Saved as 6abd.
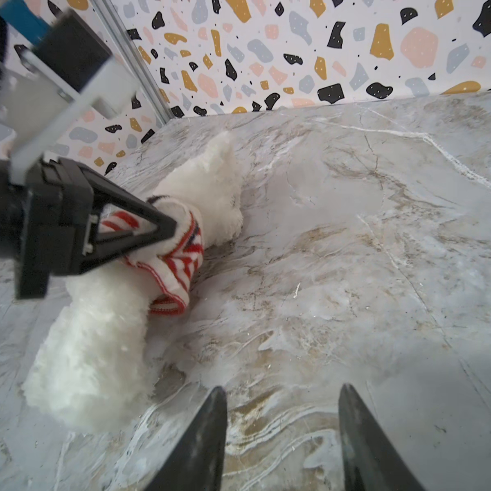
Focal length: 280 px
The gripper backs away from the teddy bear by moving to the right.
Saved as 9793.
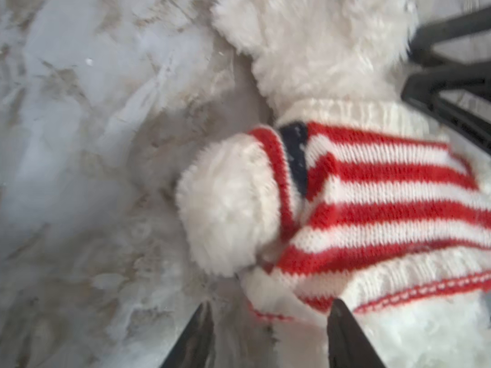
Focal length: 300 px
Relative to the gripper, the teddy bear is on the right.
